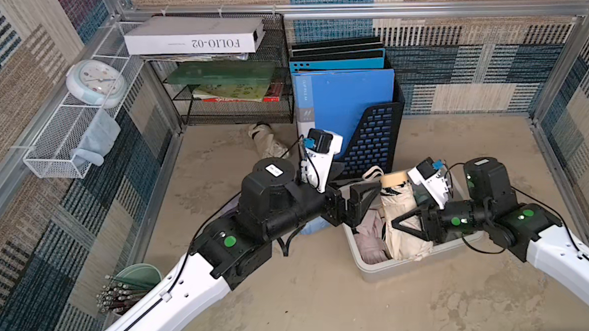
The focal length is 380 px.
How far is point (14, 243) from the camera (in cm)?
65.1
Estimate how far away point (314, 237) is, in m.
0.961
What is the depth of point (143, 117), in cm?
107.7
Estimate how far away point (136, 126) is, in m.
1.035
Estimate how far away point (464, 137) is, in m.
1.208
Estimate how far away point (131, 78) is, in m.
0.851
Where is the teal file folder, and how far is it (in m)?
(373, 58), 0.963 m
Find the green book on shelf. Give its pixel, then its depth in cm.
(194, 73), 99.4 cm
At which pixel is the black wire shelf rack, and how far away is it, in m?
(256, 87), 1.040 m
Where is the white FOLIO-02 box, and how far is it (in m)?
(235, 35), 0.805 m
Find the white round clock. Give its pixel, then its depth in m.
(100, 84), 0.766 m
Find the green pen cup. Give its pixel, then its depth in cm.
(133, 275), 77.6 cm
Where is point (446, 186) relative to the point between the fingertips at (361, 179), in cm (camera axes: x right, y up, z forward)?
15.8, -1.5, 3.0
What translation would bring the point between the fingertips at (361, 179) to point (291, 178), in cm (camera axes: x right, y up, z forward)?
-9.9, 1.2, -17.1
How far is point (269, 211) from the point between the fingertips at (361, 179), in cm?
20.6
